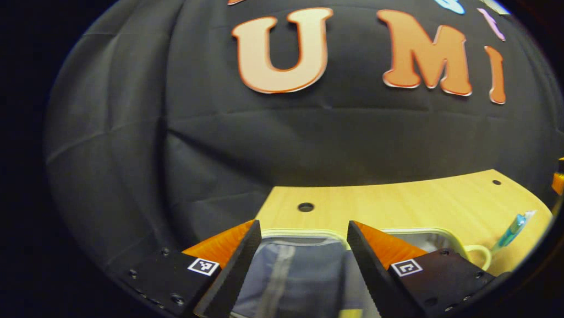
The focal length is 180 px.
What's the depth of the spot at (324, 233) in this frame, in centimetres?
34.8 centimetres
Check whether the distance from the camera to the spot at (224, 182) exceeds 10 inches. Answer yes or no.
yes
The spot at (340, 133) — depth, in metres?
0.532 metres
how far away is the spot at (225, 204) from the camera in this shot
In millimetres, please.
734 millimetres
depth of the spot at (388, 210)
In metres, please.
0.459 metres
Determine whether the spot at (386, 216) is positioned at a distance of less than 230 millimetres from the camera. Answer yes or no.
no
